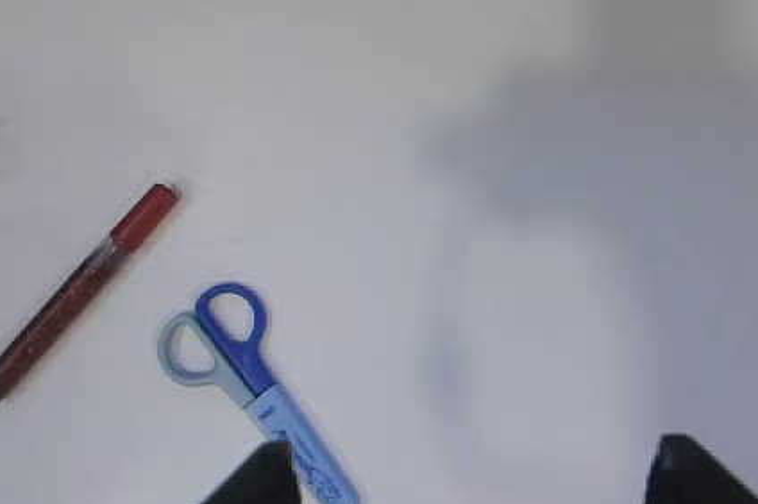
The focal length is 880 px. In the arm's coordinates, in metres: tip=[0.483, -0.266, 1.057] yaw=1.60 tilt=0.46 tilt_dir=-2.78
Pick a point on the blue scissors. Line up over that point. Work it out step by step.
Blue scissors: at (249, 394)
Going straight down, the gripper lands at: (552, 342)
Offset right in the image ≈ -0.137 m
Offset up in the image ≈ -0.024 m
Image right, in the arm's axes = (cos(yaw), sin(yaw)) = (cos(1.60), sin(1.60)) = (-0.029, 1.000)
Image up, in the arm's axes = (-sin(yaw), cos(yaw)) = (-1.000, -0.029)
Move = offset right × image right + offset up × image up = -0.137 × (-0.029, 1.000) + (-0.024) × (-1.000, -0.029) = (0.028, -0.136) m
Target = tip + move = (0.483, -0.266) + (0.028, -0.136) = (0.511, -0.402) m
Length of the move = √(0.028² + (-0.136)²) = 0.139 m
Lined up already (within 0.02 m)? 0.139 ≥ 0.02, so no
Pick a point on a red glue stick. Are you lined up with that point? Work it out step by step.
Red glue stick: at (75, 292)
Going straight down, the gripper lands at: (552, 342)
Offset right in the image ≈ -0.220 m
Offset up in the image ≈ 0.022 m
Image right, in the arm's axes = (cos(yaw), sin(yaw)) = (cos(1.60), sin(1.60)) = (-0.029, 1.000)
Image up, in the arm's axes = (-sin(yaw), cos(yaw)) = (-1.000, -0.029)
Move = offset right × image right + offset up × image up = -0.220 × (-0.029, 1.000) + 0.022 × (-1.000, -0.029) = (-0.016, -0.221) m
Target = tip + move = (0.483, -0.266) + (-0.016, -0.221) = (0.467, -0.487) m
Length of the move = √((-0.016)² + (-0.221)²) = 0.222 m
Lined up (within 0.02 m)? 0.222 ≥ 0.02, so no
